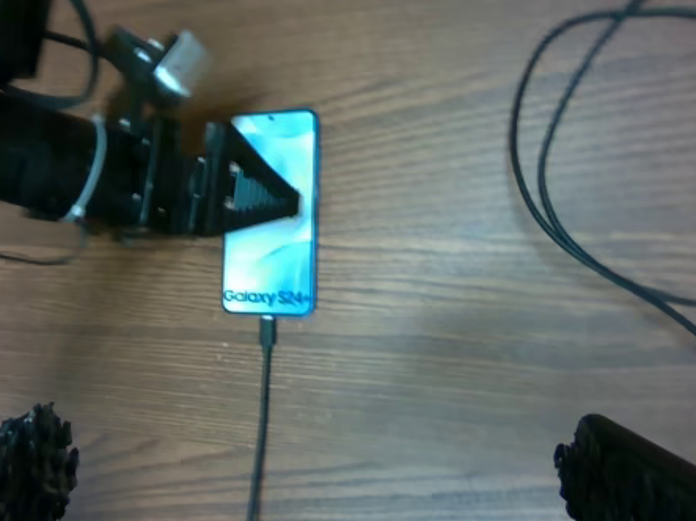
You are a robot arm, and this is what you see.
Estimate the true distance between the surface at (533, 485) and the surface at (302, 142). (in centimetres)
Around 29.2 centimetres.
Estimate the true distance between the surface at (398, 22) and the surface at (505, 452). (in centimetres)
Around 32.0 centimetres.
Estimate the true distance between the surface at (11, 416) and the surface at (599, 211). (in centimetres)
Around 51.3 centimetres.
